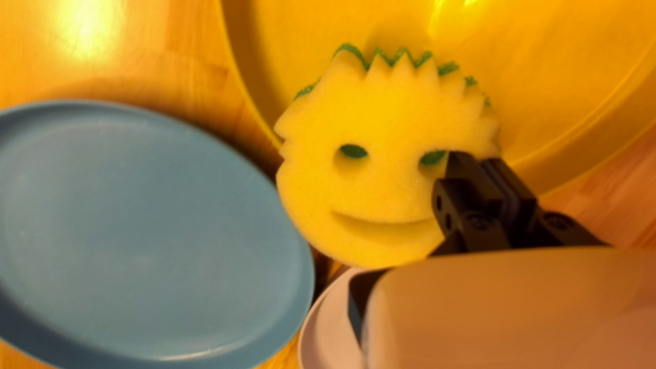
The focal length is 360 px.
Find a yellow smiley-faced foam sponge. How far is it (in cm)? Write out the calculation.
Location: (363, 191)
Opposite edges: (316, 247), (436, 65)
Apparent size = √((436 − 316)² + (247 − 65)²) = 218 px
Physical size ≈ 9.3 cm
Depth = focal length × physical size / apparent size = 360 × 9.3 / 218 = 15.4 cm
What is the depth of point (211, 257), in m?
0.268
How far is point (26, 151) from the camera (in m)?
0.221
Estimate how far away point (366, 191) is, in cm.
15.6
